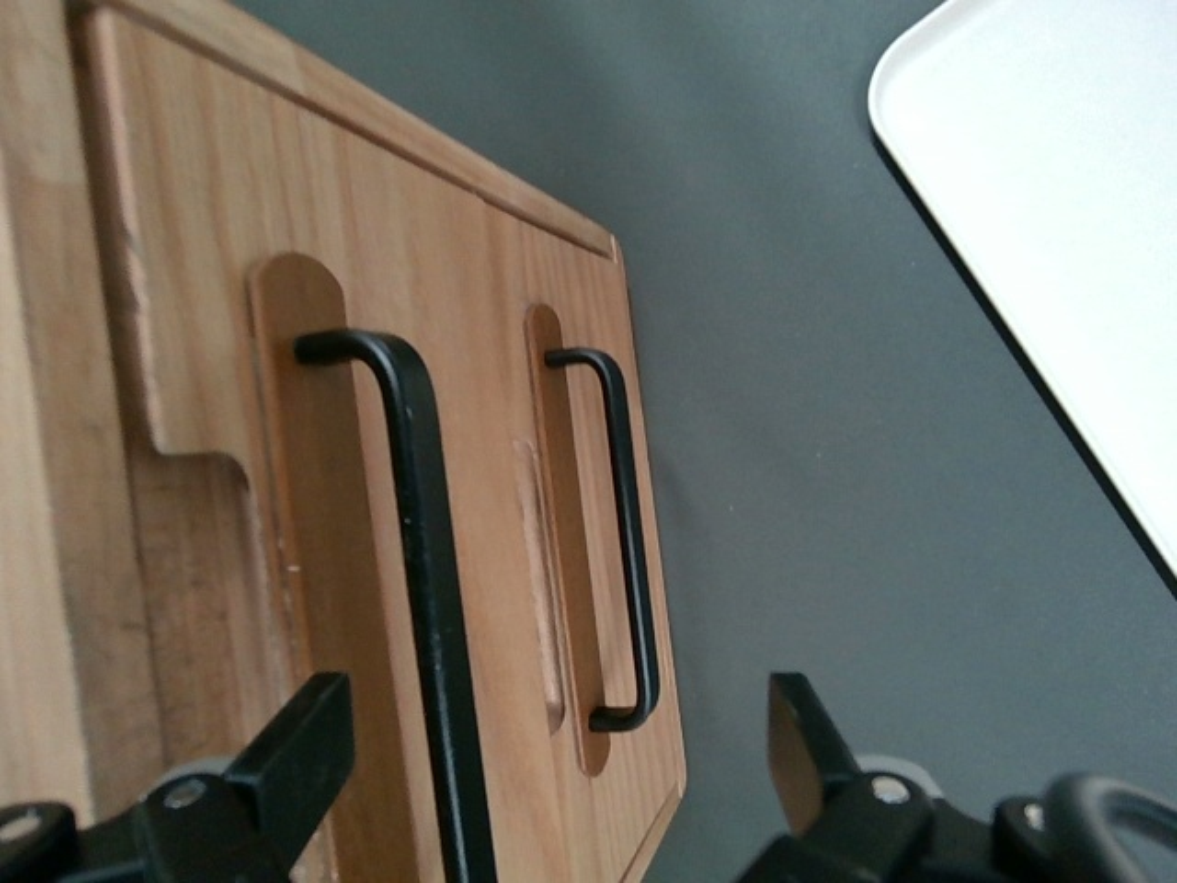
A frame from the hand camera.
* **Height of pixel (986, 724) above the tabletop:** 0.0 centimeters
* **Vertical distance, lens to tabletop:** 40.8 centimeters
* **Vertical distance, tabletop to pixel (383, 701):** 27.1 centimeters
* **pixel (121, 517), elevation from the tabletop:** 32.2 centimeters
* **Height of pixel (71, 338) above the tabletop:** 32.6 centimeters
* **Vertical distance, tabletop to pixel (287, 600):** 29.2 centimeters
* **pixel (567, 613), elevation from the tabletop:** 15.1 centimeters
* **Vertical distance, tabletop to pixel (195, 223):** 30.0 centimeters
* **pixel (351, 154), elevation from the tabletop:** 24.7 centimeters
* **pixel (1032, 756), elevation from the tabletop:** 0.0 centimeters
